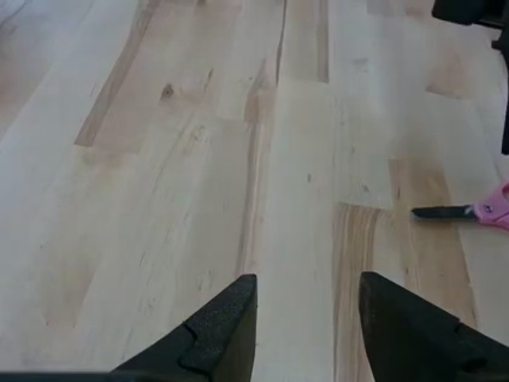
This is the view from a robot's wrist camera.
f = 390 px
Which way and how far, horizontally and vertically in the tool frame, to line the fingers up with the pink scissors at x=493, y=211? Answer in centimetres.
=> Shift 13.9 cm to the right and 2.9 cm down.
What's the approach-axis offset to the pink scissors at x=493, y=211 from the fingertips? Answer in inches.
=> 6.1 in forward.
